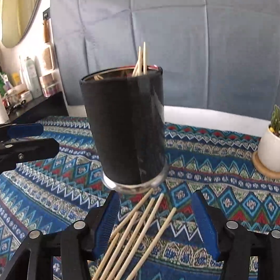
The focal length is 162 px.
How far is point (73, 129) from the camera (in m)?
0.419
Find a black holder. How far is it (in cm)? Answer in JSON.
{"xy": [128, 128], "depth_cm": 17.8}
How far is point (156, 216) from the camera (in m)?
0.202
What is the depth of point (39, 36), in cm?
43.9
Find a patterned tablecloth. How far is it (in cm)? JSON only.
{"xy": [272, 215], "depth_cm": 17.4}
